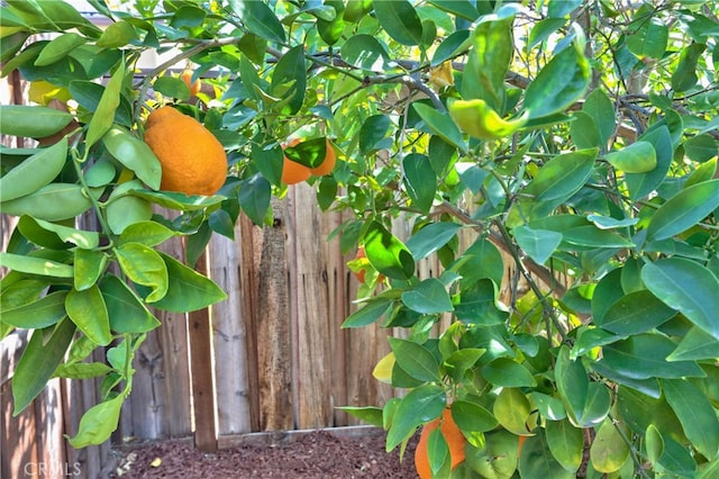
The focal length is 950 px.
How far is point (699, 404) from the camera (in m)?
0.930
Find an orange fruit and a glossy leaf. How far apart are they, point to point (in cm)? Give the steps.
Orange fruit: pixel (185, 153), depth ~ 94.2 cm
Glossy leaf: pixel (39, 362), depth ~ 83.3 cm
Gap across the image ~ 22.1 cm
Depth gap = 94.2 - 83.3 = 10.9 cm
Distance = sqrt(gap across the image**2 + depth gap**2) = sqrt(22.1**2 + 10.9**2) = 24.6 cm
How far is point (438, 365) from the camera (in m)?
1.010
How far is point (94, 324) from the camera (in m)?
0.799
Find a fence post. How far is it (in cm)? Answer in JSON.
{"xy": [201, 372], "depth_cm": 352.5}
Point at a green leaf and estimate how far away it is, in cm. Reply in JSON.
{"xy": [647, 358], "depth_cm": 90.9}
